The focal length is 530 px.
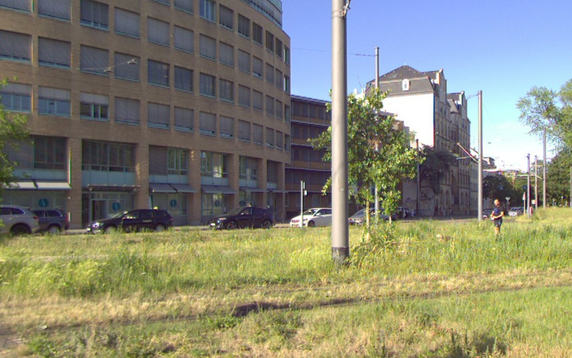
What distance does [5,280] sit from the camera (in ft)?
29.4

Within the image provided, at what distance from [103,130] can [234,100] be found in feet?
49.6

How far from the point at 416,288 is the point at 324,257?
280cm

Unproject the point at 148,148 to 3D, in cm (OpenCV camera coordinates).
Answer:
(-1175, -251, 4718)

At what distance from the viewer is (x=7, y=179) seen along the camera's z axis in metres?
19.1

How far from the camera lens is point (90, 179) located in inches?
1717

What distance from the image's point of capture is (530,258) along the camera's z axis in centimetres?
1182

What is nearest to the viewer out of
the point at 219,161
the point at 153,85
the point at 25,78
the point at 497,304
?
the point at 497,304

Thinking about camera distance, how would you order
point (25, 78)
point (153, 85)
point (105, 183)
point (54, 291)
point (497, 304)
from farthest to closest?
point (153, 85) → point (105, 183) → point (25, 78) → point (54, 291) → point (497, 304)

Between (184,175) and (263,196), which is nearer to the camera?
(184,175)

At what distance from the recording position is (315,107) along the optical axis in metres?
77.0

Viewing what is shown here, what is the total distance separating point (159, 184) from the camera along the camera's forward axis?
46595 millimetres

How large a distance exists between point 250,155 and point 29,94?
23314mm

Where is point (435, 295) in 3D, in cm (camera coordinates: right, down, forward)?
(222, 164, 753)

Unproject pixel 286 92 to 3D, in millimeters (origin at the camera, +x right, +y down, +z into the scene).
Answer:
(163, -10390, 66743)

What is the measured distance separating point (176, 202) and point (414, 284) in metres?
42.1

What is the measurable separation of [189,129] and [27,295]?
42.4m

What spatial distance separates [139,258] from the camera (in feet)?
34.5

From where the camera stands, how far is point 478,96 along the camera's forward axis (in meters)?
44.4

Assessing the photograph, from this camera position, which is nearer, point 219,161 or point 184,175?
point 184,175

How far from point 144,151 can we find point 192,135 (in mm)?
5294

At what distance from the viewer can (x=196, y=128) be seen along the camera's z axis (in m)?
50.3
